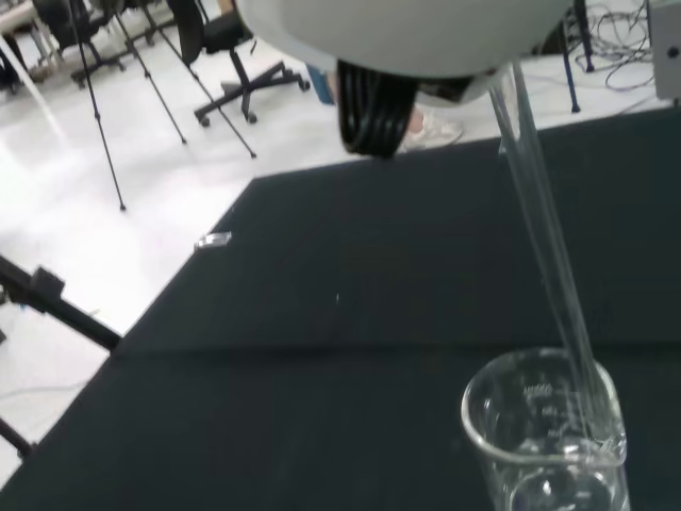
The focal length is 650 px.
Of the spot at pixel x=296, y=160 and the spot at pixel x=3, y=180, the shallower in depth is the spot at pixel x=296, y=160.
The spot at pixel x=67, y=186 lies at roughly 3.5 m from the camera.
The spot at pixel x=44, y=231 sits 3.1 m from the camera.
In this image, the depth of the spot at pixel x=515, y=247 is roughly 0.6 m.
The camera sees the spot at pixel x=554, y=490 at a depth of 0.3 m.
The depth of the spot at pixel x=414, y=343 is 0.5 m.
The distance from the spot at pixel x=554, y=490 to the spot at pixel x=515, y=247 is 0.3 m.
